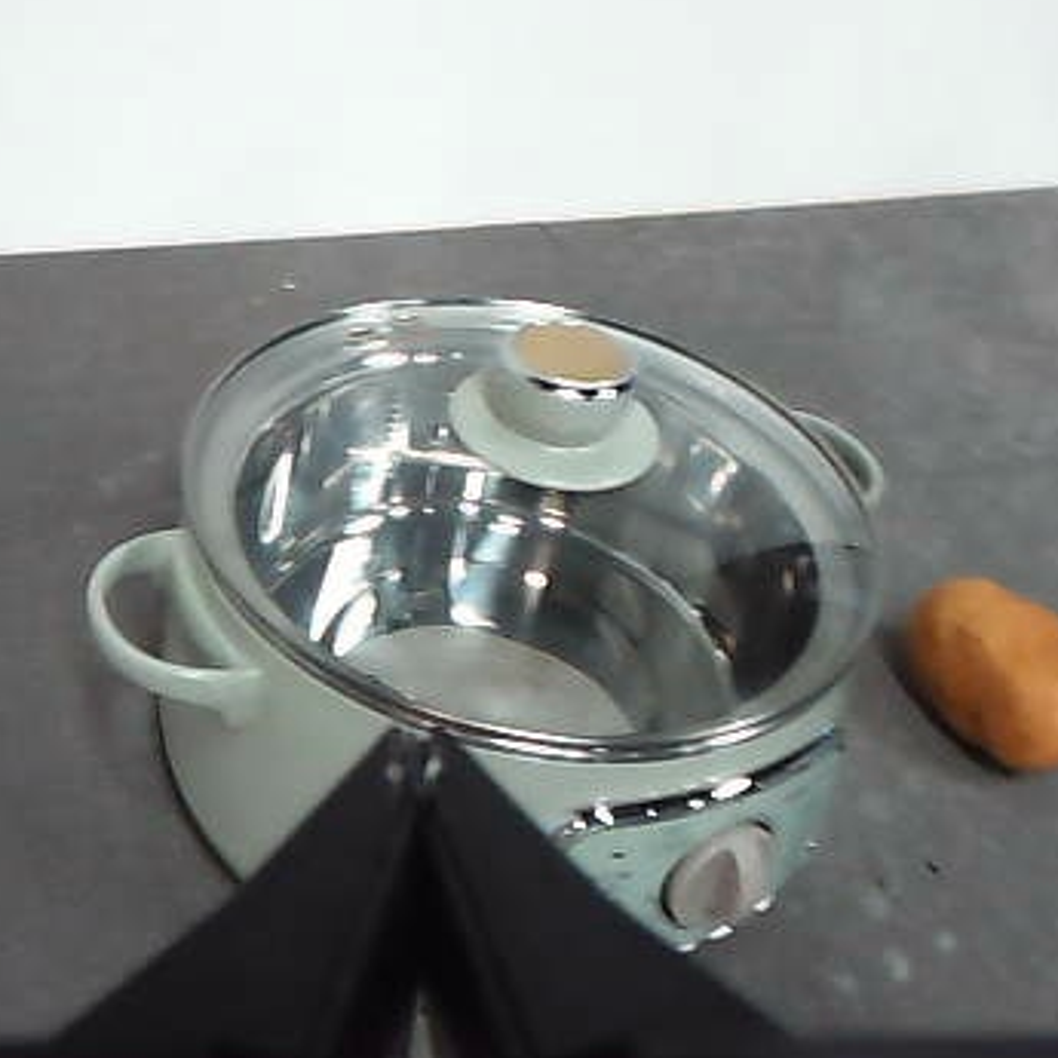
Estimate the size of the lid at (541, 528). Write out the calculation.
True span ≈ 23.5 cm
Edges: (184, 472), (875, 582)
Span in pixels = √((875 − 184)² + (582 − 472)²) = 700 px
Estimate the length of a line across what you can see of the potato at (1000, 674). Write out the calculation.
True span ≈ 6.8 cm
Edges: (961, 738), (1043, 605)
Span in pixels = √((1043 − 961)² + (738 − 605)²) = 156 px
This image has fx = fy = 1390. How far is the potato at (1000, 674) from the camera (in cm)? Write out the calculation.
Depth = focal length × true span / span in pixels = 1390 × 6.8 / 156 = 60.6 cm
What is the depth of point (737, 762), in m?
0.40
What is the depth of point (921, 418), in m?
0.80
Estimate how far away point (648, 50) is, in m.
0.90
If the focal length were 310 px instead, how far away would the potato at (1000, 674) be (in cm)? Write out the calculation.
Depth = focal length × true span / span in pixels = 310 × 6.8 / 156 = 13.5 cm
